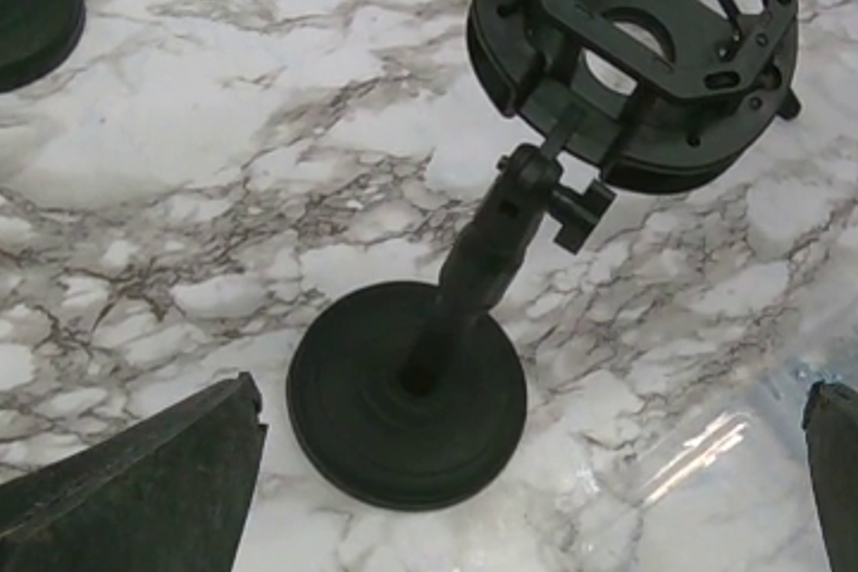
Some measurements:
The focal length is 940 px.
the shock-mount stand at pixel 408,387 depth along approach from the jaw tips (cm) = 15.3
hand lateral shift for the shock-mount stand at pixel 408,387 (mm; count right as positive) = -66
